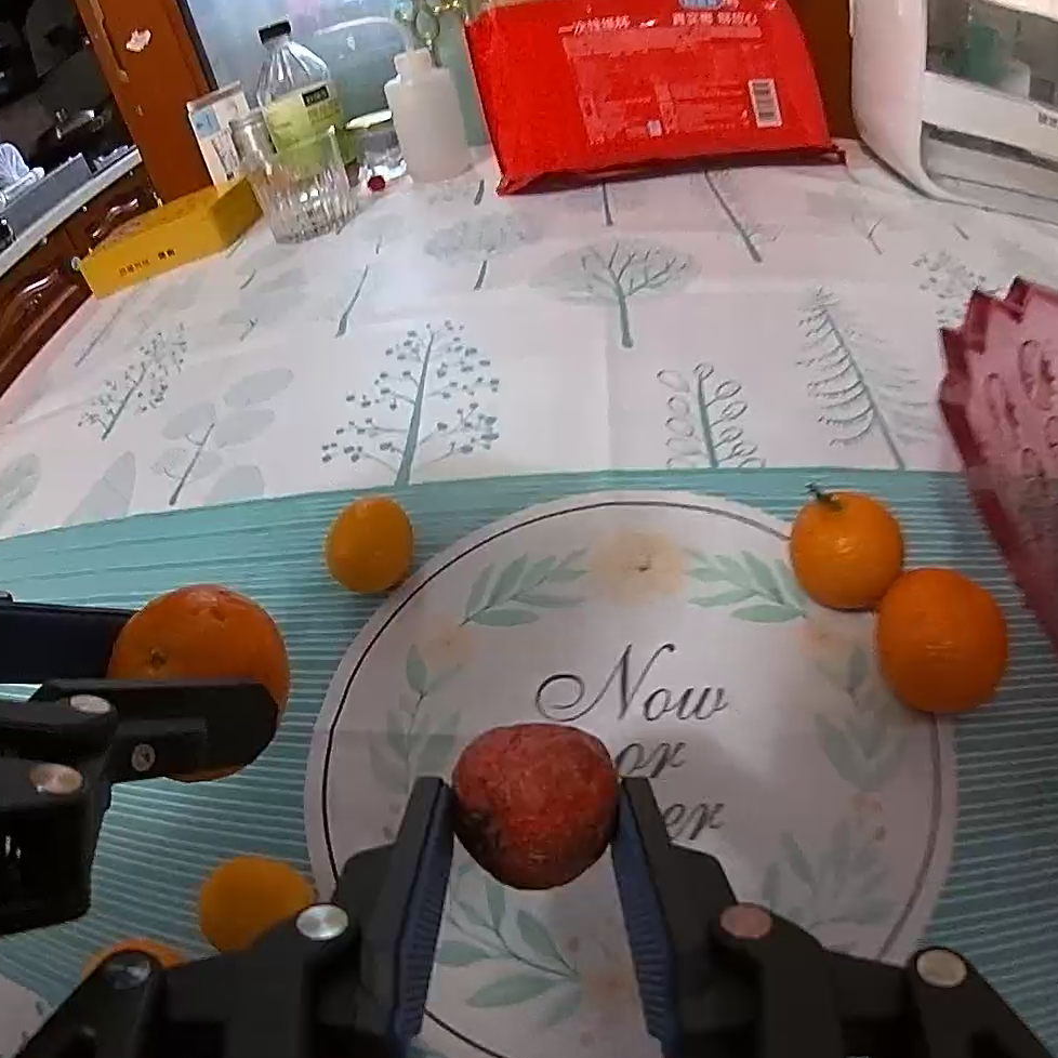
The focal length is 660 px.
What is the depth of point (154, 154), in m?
0.554
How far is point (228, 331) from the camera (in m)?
0.391
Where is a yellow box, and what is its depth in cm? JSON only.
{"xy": [171, 235], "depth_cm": 48.4}
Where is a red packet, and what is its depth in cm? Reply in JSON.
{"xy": [649, 89], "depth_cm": 37.0}
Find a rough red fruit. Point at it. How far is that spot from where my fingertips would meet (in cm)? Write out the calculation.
Where the fingertips would meet: pixel (535, 806), depth ~ 12.9 cm
Rough red fruit: pixel (533, 817), depth ~ 10.5 cm
Forward = object depth - fingertip depth = 10.5 - 12.9 = -2.4 cm
Right of the fingertips ~ 0.0 cm
Down from the fingertips ~ -0.5 cm
Distance = sqrt(forward**2 + right**2 + down**2) = sqrt((-2.4)**2 + 0.0**2 + (-0.5)**2) = 2.5 cm
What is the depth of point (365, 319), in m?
0.359
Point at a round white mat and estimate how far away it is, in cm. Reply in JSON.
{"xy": [797, 820], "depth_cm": 17.3}
